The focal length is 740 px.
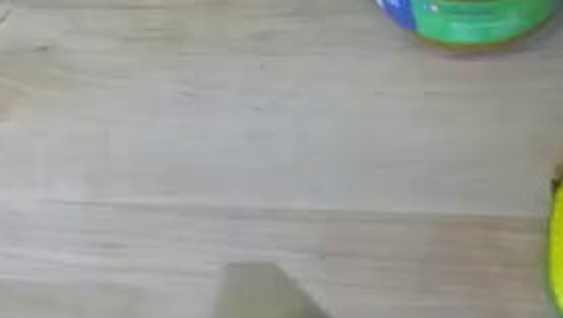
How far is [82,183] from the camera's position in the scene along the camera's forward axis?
45.7cm

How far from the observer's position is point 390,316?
0.38m

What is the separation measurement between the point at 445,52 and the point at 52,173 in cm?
23.9

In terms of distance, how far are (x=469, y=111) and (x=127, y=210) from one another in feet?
0.66

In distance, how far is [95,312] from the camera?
42.9cm

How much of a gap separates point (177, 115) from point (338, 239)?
124 mm

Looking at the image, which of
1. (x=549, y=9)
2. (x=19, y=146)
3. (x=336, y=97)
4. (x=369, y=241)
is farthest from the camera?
(x=19, y=146)

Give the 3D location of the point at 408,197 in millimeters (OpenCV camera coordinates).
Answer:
(69, 21, 400)

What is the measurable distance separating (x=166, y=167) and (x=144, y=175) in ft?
0.04

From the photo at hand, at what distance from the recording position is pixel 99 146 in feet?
1.51

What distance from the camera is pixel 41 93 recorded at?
1.587ft

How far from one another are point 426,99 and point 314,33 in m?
0.08

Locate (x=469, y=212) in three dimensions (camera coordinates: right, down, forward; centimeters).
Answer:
(10.0, 2.8, 38.8)

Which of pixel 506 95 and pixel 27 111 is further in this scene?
pixel 27 111

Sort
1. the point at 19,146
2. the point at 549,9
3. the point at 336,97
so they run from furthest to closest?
the point at 19,146 → the point at 336,97 → the point at 549,9

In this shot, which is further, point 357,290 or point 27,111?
point 27,111

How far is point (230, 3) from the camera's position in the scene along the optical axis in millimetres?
470

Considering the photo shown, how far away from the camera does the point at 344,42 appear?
1.444 feet

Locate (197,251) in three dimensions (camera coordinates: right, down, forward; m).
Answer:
(-0.044, 0.051, 0.424)

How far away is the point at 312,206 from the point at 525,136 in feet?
0.40

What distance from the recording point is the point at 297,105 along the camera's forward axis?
0.43 metres

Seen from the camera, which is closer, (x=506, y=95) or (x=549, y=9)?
(x=549, y=9)

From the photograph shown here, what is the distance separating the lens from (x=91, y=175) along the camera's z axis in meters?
0.46
